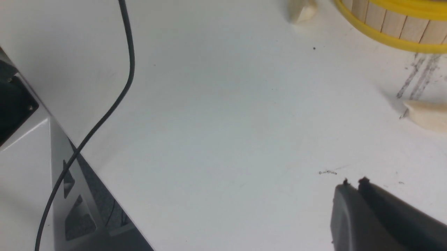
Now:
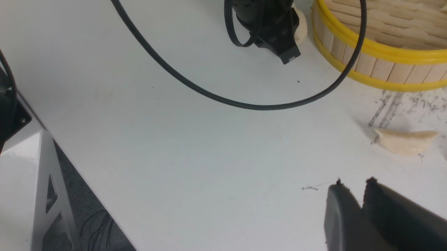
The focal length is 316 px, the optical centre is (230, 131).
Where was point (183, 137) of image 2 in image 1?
[188, 119]
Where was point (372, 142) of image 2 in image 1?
[401, 116]
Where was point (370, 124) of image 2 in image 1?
[399, 96]
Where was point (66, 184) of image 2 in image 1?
[82, 168]
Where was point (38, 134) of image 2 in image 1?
[47, 121]
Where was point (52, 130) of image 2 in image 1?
[57, 117]
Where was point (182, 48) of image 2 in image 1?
[184, 18]
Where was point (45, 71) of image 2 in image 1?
[47, 54]
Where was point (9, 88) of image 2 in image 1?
[16, 74]
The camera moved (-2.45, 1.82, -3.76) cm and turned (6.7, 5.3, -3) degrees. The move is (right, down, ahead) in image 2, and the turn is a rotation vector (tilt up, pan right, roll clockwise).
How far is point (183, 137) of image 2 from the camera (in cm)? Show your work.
In image 1: (188, 119)
Lens distortion: small
Corrected for the turn = (188, 119) rotated by (-6.7, -5.3, 3) degrees = (157, 153)
Parallax in x = 157 - 183 = -26 px
Pixels from centre = 157 - 230 = -73 px
Depth = (focal length * move right - pixels from centre * move ahead) / parallax = (316 * (-2.45) - (-73) * (-3.76)) / (-26) = (-774.2 - 274.48) / (-26) = -1048.68 / (-26) = 40.3 cm
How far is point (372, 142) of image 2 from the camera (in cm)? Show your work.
In image 1: (401, 116)
Lens distortion: small
Corrected for the turn = (401, 116) rotated by (-6.7, -5.3, 3) degrees = (365, 161)
Parallax in y = 161 - 142 = 19 px
Pixels from centre = 161 - 131 = 30 px
Depth = (focal length * move down - pixels from centre * move ahead) / parallax = (316 * 1.82 - 30 * (-3.76)) / 19 = (575.12 - (-112.8)) / 19 = 687.92 / 19 = 36.2 cm
